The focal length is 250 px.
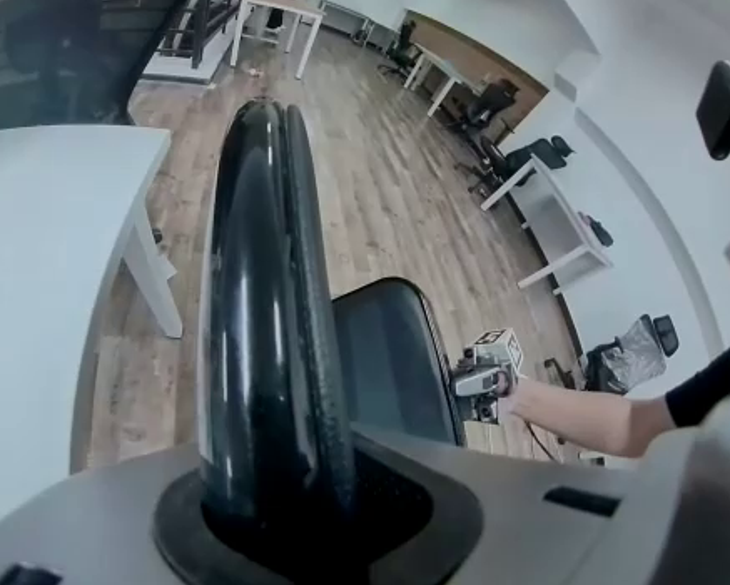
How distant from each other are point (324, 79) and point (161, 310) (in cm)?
331.7

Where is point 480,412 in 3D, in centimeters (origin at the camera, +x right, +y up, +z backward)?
(21.1, -20.7, -42.1)

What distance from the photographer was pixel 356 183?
1709 mm

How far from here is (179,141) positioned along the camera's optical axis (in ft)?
3.676

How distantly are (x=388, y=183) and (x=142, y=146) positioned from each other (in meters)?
1.892

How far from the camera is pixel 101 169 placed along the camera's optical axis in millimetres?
166

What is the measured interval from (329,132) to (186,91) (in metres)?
1.229

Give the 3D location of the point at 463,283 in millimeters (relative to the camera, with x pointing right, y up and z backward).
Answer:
(703, 67, -1806)

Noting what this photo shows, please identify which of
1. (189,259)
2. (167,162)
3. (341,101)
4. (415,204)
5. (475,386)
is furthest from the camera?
(341,101)

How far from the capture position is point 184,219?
95.0 cm

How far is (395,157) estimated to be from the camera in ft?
7.225

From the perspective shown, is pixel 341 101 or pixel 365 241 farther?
pixel 341 101

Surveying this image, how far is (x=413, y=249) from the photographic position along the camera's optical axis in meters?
1.670

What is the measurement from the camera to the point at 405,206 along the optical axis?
1.873 m

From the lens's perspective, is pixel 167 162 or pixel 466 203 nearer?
pixel 167 162

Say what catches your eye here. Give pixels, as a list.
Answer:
- backrest (396, 356)

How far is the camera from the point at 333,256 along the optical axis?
4.254 ft

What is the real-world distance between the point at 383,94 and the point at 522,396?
4.049 meters
